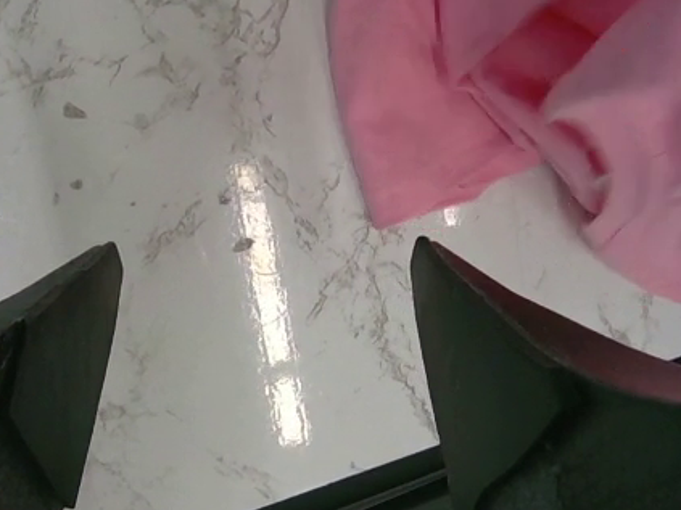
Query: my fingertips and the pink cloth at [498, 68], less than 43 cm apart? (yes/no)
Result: yes
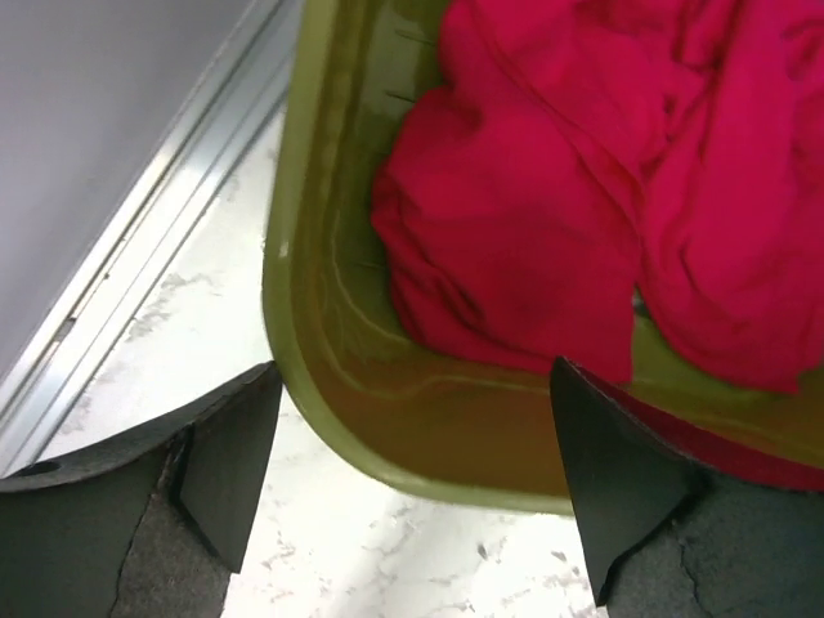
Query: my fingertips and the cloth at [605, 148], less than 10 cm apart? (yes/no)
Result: no
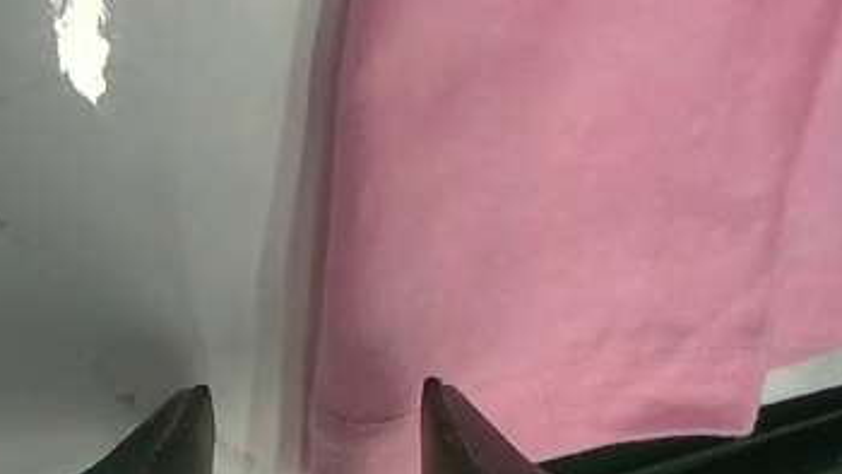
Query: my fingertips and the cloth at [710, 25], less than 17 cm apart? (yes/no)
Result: yes
